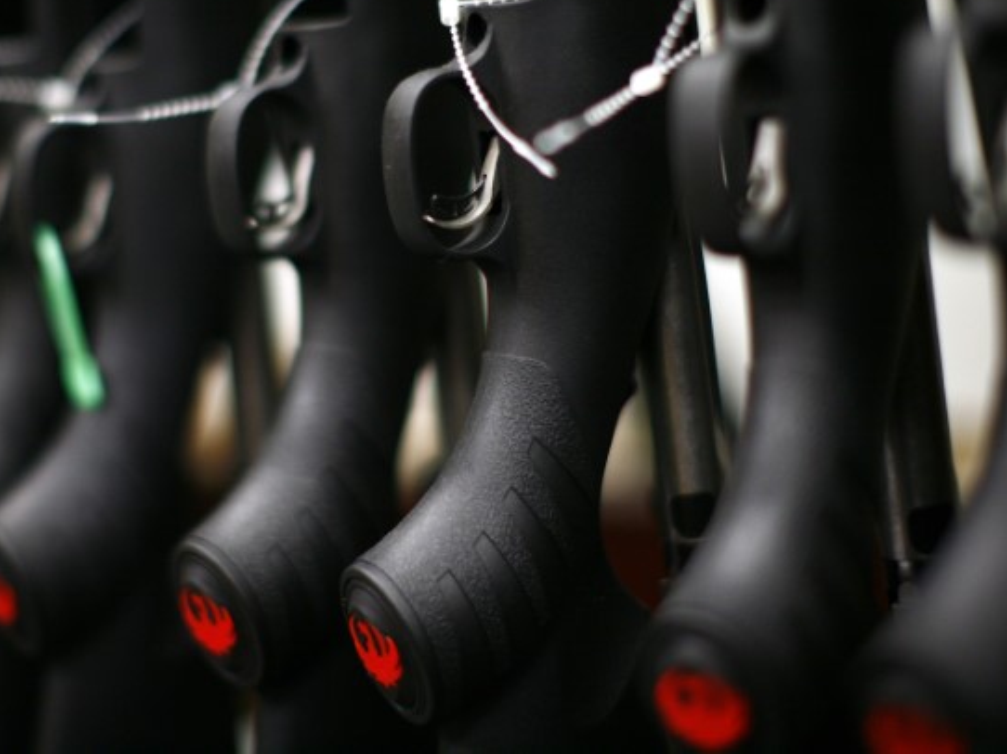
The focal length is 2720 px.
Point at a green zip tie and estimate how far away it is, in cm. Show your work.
Position in the image: (67, 324)
Endpoints: (41, 221), (90, 409)
Apparent span = √((90 − 41)² + (409 − 221)²) = 194 px
Actual span ≈ 6.4 cm
Depth = focal length × actual span ÷ apparent span = 2720 × 6.4 ÷ 194 = 89.7 cm
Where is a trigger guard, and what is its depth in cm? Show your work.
Position in the image: (705, 149)
Endpoints: (703, 56), (710, 247)
Apparent span = √((710 − 703)² + (247 − 56)²) = 191 px
Actual span ≈ 4.7 cm
Depth = focal length × actual span ÷ apparent span = 2720 × 4.7 ÷ 191 = 66.9 cm
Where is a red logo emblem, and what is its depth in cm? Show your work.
Position in the image: (909, 732)
Endpoints: (866, 725), (967, 745)
Apparent span = √((967 − 866)² + (745 − 725)²) = 103 px
Actual span ≈ 2.4 cm
Depth = focal length × actual span ÷ apparent span = 2720 × 2.4 ÷ 103 = 63.4 cm
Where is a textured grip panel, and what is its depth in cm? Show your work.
Position in the image: (480, 546)
Endpoints: (398, 706), (562, 390)
Apparent span = √((562 − 398)² + (706 − 390)²) = 356 px
Actual span ≈ 9.6 cm
Depth = focal length × actual span ÷ apparent span = 2720 × 9.6 ÷ 356 = 73.3 cm
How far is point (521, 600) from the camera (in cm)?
73.0
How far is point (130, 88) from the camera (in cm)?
89.0
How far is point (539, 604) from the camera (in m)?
0.735
